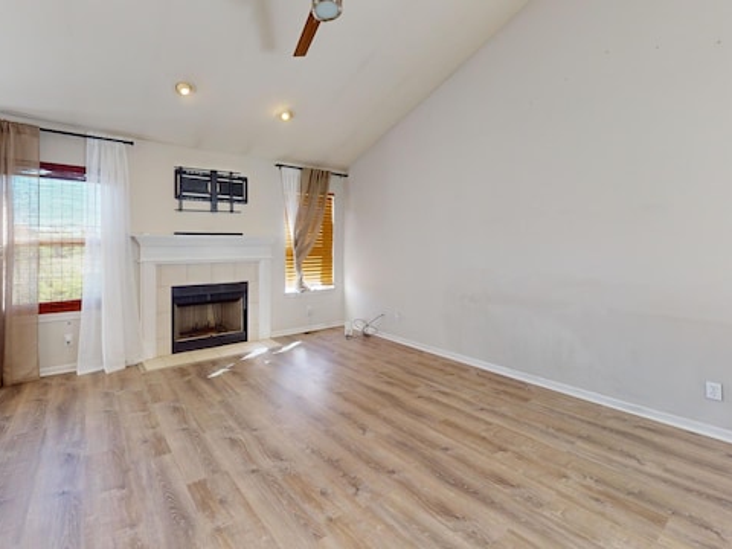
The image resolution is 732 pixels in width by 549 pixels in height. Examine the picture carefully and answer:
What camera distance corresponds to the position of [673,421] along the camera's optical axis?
10.0 feet

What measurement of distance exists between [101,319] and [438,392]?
3.45 meters

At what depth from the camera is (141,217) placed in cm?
409

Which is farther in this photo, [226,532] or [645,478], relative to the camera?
[645,478]

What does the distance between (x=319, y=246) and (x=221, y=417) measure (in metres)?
3.38

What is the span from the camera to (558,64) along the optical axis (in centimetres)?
360

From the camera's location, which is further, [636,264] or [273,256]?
[273,256]

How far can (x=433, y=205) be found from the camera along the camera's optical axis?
471 centimetres

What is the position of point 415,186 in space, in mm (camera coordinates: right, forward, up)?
(601, 4912, 1108)

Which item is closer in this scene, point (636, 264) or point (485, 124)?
point (636, 264)

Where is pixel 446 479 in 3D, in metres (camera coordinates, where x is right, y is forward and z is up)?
(0.44, 2.22, -1.16)

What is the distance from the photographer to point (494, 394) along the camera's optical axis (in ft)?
11.6

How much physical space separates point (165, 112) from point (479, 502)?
4.17 meters

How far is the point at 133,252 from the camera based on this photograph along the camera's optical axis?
4.02 meters

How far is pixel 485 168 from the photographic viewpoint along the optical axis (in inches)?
164

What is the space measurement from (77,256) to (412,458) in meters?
3.70

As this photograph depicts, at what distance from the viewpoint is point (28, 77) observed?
2.88 m

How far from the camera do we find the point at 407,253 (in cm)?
506

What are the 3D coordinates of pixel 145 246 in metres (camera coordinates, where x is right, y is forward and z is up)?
(-2.45, 4.03, 0.31)

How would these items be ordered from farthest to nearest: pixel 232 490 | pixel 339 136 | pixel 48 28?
pixel 339 136 > pixel 48 28 > pixel 232 490

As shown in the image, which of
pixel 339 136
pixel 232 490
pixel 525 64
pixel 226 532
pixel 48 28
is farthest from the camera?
pixel 339 136

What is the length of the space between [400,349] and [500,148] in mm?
2570

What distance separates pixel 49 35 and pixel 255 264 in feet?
9.89
